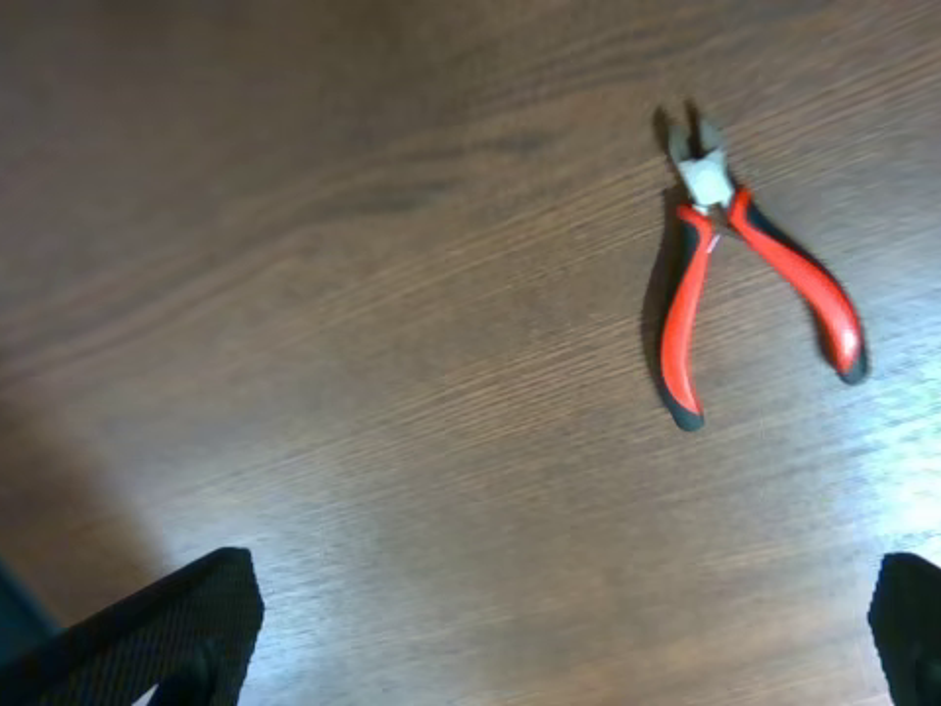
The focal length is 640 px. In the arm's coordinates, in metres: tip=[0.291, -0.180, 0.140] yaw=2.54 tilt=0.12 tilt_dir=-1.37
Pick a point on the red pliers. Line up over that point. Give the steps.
Red pliers: at (706, 201)
Spot straight below the gripper: (603, 310)
Error right in the picture ~ 0.034 m
Error up in the picture ~ 0.041 m
Picture right, in the arm's axes = (cos(yaw), sin(yaw)) = (cos(2.54), sin(2.54)) = (-0.824, 0.566)
Picture up, in the arm's axes = (-sin(yaw), cos(yaw)) = (-0.566, -0.824)
Move = error right * picture right + error up * picture up = 0.034 * (-0.824, 0.566) + 0.041 * (-0.566, -0.824) = (-0.051, -0.015) m
Target = tip + move = (0.291, -0.180) + (-0.051, -0.015) = (0.240, -0.195) m
Distance to move = sqrt((-0.051)**2 + (-0.015)**2) = 0.053 m
Lined up to begin with (within 0.02 m)? 0.053 >= 0.02, so no
